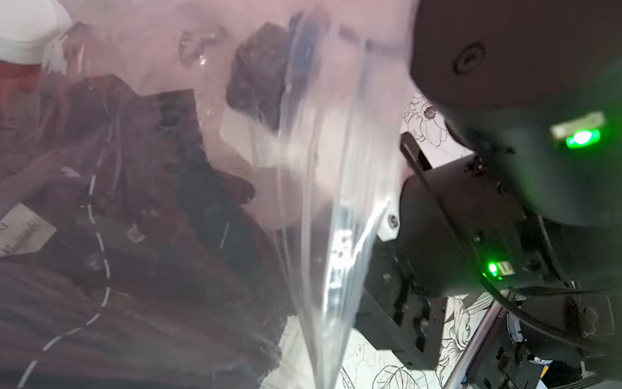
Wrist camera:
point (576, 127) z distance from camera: 65 mm.
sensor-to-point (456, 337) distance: 353 mm.
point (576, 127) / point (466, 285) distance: 102 mm.
